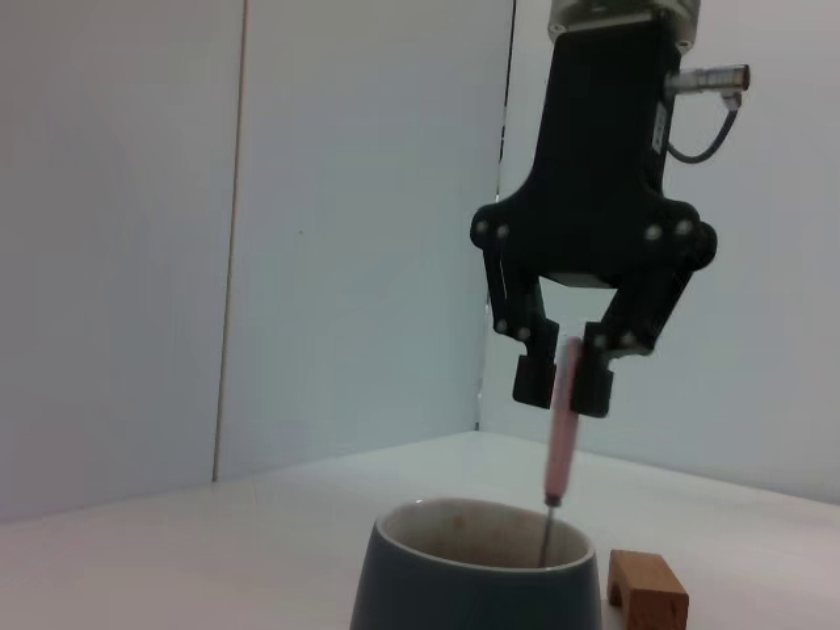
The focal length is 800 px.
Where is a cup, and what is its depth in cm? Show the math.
Location: (473, 592)
Opposite edges: (364, 563), (596, 563)
Apparent span = 596 - 364 = 232 px
Real span ~ 8.3 cm
Depth = focal length * real span / apparent span = 800 * 8.3 / 232 = 28.6 cm
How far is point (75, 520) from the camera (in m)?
0.542
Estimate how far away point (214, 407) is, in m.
0.648
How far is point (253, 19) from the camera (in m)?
0.636
